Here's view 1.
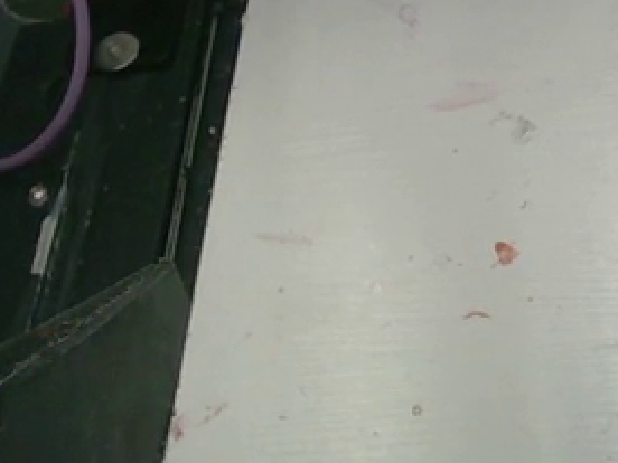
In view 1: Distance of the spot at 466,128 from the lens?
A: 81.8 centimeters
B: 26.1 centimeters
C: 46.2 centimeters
C: 46.2 centimeters
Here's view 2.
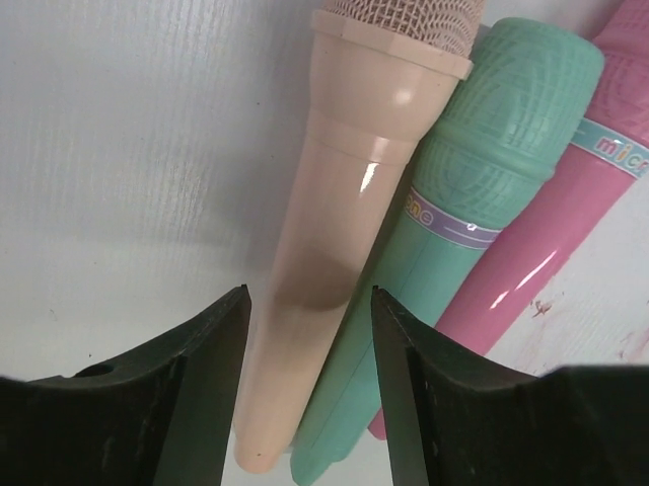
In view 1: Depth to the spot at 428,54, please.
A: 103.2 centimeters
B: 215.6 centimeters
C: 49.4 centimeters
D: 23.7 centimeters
C: 49.4 centimeters
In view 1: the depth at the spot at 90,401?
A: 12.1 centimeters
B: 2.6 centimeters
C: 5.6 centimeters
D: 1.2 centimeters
A: 12.1 centimeters
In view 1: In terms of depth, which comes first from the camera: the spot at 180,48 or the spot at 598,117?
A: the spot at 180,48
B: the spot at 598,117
B: the spot at 598,117
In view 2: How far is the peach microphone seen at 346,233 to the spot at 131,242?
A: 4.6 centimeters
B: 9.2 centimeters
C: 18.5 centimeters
B: 9.2 centimeters
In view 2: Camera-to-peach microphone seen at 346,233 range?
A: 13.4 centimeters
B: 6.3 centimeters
A: 13.4 centimeters
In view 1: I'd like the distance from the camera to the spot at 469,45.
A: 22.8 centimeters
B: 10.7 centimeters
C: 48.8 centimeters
C: 48.8 centimeters
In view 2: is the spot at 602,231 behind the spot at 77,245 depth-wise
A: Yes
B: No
A: Yes
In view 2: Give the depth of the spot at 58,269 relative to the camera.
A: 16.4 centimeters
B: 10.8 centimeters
A: 16.4 centimeters
